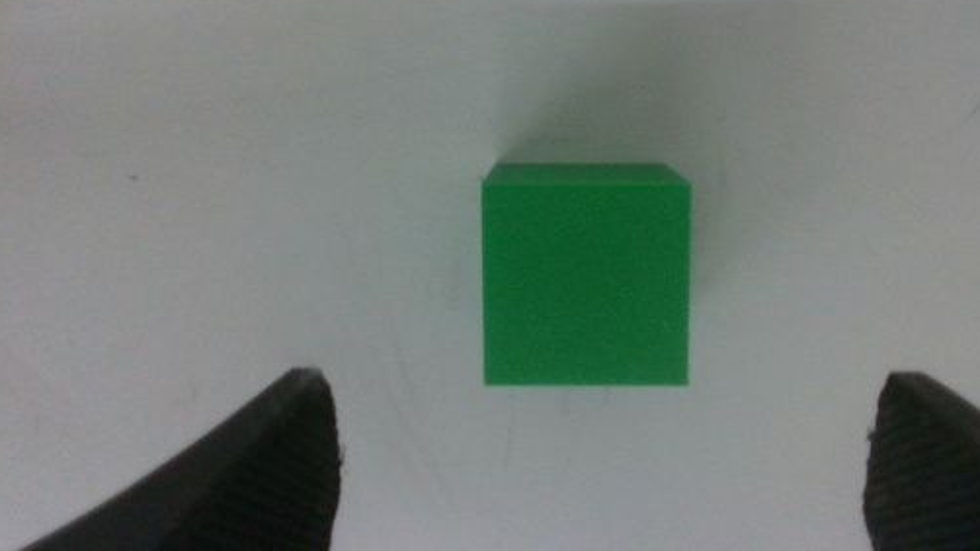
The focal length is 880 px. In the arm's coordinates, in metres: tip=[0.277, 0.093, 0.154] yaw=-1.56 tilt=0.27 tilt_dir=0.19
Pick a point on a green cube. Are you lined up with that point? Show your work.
Green cube: at (584, 276)
Where the gripper would land: (602, 304)
Offset right in the image ≈ -0.004 m
Offset up in the image ≈ 0.006 m
Image right, in the arm's axes = (cos(yaw), sin(yaw)) = (cos(-1.56), sin(-1.56)) = (0.011, -1.000)
Image up, in the arm's axes = (-sin(yaw), cos(yaw)) = (1.000, 0.011)
Move = offset right · image right + offset up · image up = -0.004 · (0.011, -1.000) + 0.006 · (1.000, 0.011) = (0.006, 0.004) m
Goal = tip + move = (0.277, 0.093) + (0.006, 0.004) = (0.283, 0.097) m
Length of the move = √(0.006² + 0.004²) = 0.007 m
Lined up (within 0.02 m)? 0.007 < 0.02, so yes
